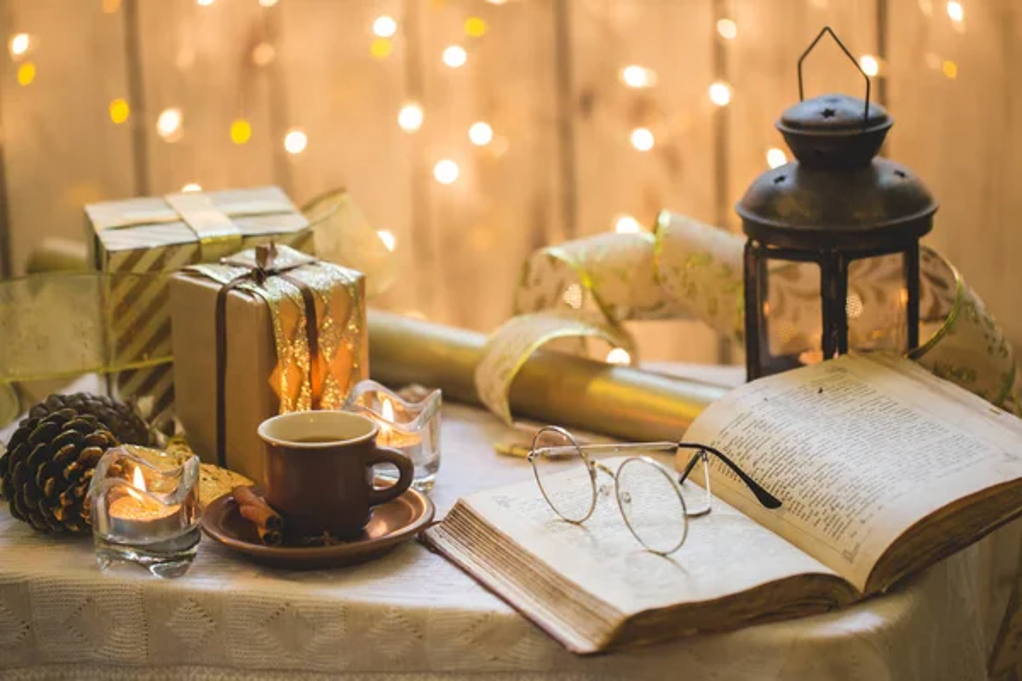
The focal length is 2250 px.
Q: Report the depth value at the eyeglasses at (631, 486).
A: 1.27 metres.
Q: Which lies at the greater depth: the metal lantern at (832, 235) or the spot at (648, 135)?
A: The spot at (648, 135).
Q: Taking depth into account, what's the distance between the gold wrapping paper roll at (540, 382) and the striped gift box at (166, 254)?
A: 0.26 metres.
Q: How far away does the striped gift box at (166, 254) sit from the point where this was shot?
A: 1.42 metres.
Q: What's the depth of the gold wrapping paper roll at (540, 382) in this frame?
A: 1.49 metres.
